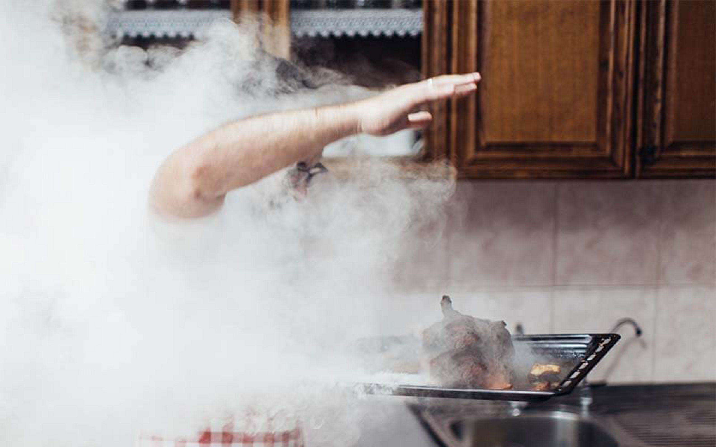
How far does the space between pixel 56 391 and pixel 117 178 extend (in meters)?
0.47

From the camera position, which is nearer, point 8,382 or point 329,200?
point 8,382

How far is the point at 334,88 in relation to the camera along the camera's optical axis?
1.96 metres

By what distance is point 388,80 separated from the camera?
1996 mm

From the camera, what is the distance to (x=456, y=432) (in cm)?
214

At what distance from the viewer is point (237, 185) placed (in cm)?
131

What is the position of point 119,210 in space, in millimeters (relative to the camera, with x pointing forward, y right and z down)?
(1548, -502, -27)

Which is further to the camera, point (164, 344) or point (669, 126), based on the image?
point (669, 126)

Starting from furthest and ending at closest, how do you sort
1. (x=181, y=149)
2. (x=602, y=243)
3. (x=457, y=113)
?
(x=602, y=243) → (x=457, y=113) → (x=181, y=149)

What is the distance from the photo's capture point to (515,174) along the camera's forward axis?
1.97 metres

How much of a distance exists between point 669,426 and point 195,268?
4.91 ft

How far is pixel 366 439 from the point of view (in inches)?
79.6

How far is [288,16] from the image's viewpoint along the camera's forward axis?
75.2 inches

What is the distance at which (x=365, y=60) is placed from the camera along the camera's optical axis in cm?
200

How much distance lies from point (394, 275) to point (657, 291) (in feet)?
3.00

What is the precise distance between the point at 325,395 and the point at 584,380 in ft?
3.87

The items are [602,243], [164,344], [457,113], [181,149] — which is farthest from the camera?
[602,243]

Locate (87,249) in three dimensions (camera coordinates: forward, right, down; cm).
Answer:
(153, -56, 5)

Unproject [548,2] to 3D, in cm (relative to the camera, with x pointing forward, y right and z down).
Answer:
(192, 50, -58)

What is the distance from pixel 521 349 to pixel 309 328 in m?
0.48

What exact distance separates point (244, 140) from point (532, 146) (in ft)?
3.13

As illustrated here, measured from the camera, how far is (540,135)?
1.96 metres

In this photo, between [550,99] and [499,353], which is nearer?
[499,353]
